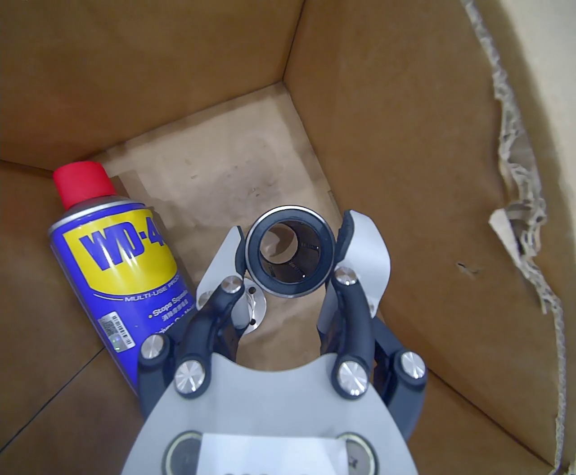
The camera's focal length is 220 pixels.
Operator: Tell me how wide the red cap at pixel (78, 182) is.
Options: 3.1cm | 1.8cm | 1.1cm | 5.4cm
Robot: 3.1cm
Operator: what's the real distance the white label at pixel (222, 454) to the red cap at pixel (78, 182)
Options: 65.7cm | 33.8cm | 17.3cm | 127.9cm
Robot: 17.3cm
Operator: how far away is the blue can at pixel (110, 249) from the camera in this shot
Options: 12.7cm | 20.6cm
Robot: 12.7cm
